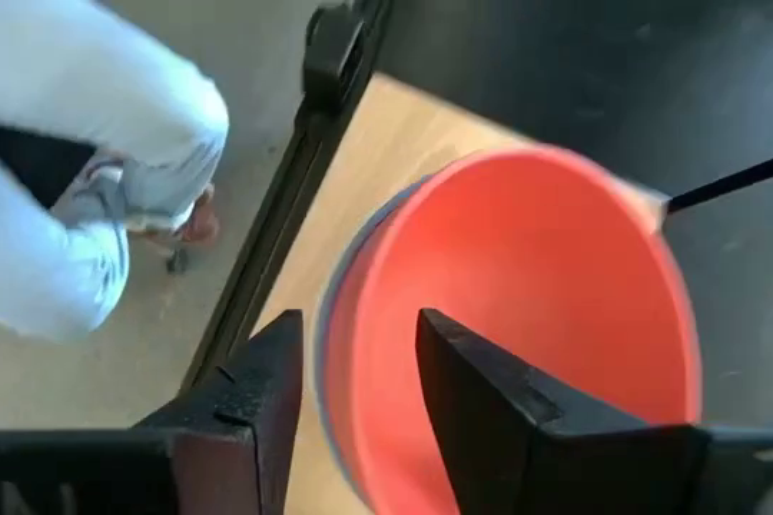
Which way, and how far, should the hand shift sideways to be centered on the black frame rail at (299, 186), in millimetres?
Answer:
left 29 millimetres
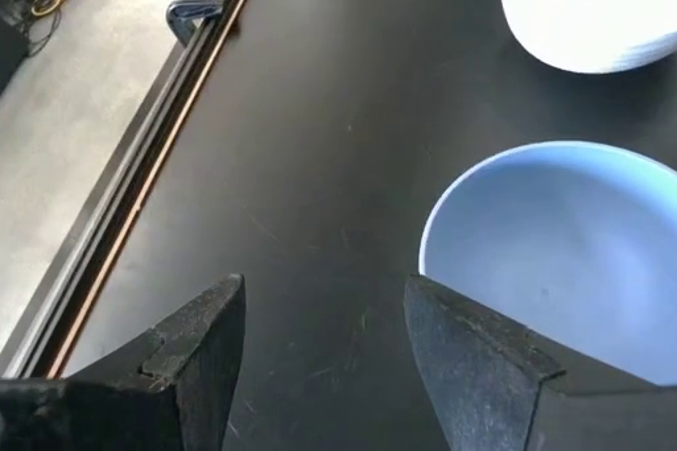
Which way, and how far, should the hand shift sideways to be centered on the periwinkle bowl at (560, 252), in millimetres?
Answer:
right 172 millimetres
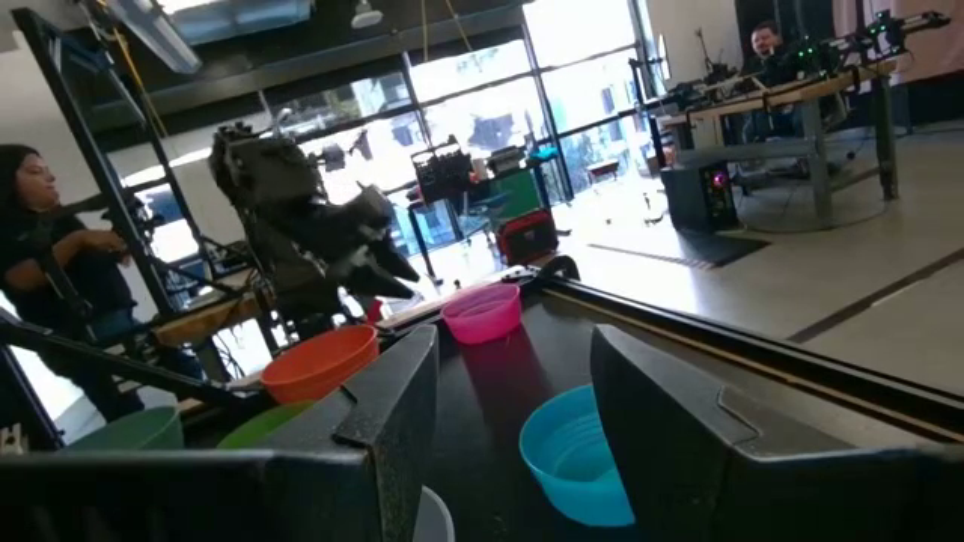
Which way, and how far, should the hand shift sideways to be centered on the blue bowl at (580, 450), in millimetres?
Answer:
right 67 millimetres
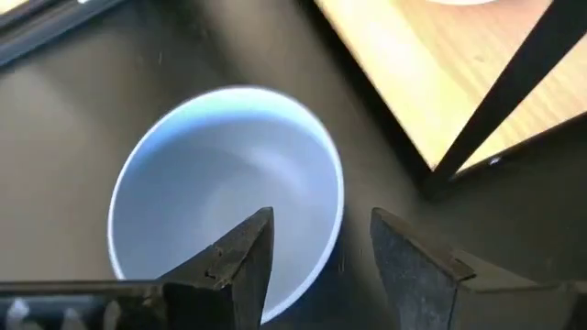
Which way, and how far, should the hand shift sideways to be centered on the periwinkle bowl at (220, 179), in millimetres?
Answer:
left 73 millimetres
